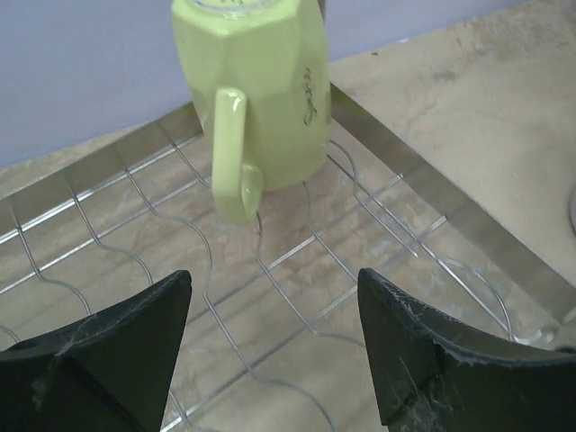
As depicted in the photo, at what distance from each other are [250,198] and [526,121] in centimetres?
27.4

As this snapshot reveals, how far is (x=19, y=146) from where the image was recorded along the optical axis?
31.2 cm

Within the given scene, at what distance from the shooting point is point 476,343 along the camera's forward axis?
2.86 inches

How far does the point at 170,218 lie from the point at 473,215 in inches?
8.58

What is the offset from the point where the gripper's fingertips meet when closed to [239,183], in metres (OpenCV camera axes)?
(-0.018, -0.042, 0.024)

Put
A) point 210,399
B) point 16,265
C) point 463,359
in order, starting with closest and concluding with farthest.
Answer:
point 463,359
point 210,399
point 16,265

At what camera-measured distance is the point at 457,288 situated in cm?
24.4

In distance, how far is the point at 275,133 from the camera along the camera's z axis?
0.186m

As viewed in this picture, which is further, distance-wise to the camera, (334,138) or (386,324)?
(334,138)

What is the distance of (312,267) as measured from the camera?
0.256 metres

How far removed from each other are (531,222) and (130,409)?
290mm

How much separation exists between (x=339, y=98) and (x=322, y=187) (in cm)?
7.5

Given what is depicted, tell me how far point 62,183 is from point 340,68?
0.904 ft

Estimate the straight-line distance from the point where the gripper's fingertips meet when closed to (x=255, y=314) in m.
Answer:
0.103

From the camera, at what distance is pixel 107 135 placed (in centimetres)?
33.4

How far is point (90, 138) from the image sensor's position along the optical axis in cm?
33.2

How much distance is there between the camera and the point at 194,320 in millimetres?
240

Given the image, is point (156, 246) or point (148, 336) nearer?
point (148, 336)

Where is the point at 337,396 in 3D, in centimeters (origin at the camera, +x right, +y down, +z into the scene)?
(2.8, 10.9, 21.4)

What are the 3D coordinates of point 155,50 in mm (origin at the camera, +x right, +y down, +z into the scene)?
(-117, -143, 296)

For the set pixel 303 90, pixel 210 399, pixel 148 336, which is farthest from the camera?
pixel 210 399

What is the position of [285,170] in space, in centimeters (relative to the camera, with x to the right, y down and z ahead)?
(-0.4, -3.0, 21.7)

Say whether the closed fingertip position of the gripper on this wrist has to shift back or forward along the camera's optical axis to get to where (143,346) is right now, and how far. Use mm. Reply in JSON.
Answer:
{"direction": "back", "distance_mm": 48}

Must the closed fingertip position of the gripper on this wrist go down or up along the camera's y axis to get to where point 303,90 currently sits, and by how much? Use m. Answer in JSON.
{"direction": "up", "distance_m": 0.088}

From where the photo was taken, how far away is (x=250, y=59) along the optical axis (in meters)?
0.151

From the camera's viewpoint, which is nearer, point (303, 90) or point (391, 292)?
point (391, 292)

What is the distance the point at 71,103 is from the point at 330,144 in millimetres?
229
